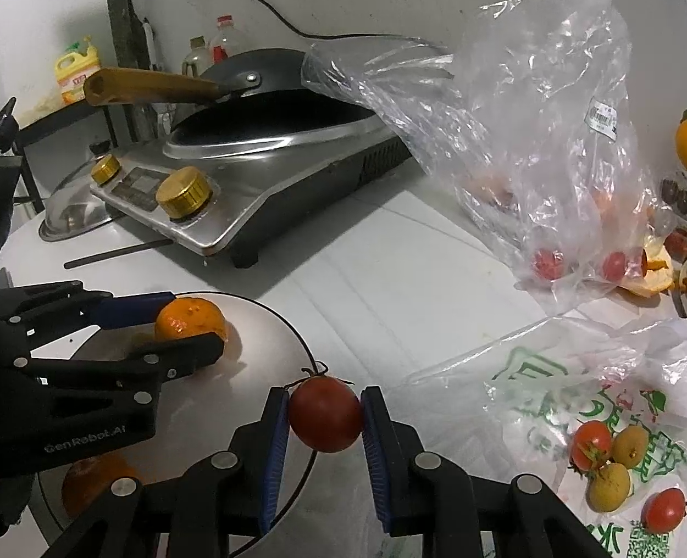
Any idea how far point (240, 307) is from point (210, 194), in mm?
91 millimeters
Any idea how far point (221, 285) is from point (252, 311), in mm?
86 millimeters
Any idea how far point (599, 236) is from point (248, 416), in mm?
291 millimeters
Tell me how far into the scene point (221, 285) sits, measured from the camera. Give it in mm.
269 millimeters
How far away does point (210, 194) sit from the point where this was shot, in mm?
229 millimeters
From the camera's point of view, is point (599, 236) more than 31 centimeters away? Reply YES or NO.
NO
